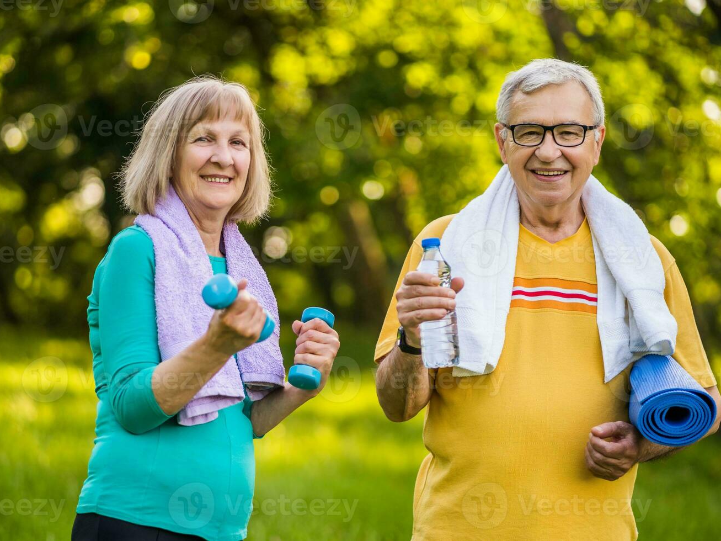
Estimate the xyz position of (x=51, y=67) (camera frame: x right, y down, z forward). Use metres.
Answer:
(-4.16, -2.73, 11.58)

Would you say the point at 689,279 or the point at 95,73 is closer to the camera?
the point at 689,279

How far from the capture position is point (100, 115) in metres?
12.5

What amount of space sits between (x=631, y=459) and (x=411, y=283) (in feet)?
2.96

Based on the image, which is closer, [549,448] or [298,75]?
[549,448]

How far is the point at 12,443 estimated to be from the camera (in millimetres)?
6790

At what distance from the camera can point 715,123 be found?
8.41 m

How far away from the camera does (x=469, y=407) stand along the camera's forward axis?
277 cm

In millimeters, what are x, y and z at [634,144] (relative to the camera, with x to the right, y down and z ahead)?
(2892, -1324, 8980)

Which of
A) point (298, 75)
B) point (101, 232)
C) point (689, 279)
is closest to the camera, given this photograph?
point (689, 279)

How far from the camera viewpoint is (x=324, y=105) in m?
12.5

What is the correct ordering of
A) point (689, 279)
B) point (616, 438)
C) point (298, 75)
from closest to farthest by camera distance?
point (616, 438) → point (689, 279) → point (298, 75)

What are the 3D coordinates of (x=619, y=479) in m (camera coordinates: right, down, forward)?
(0.86, 0.69, 2.81)

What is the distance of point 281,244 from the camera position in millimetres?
17298

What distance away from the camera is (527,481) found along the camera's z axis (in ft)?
8.83

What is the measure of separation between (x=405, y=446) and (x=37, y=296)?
14.9 metres

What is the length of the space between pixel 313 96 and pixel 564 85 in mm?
11013

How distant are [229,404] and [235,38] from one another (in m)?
11.3

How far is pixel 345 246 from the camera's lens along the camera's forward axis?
56.0ft

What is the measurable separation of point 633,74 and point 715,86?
67.3 inches

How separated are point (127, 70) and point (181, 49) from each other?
1.01 m

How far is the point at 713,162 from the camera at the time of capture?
8964 mm
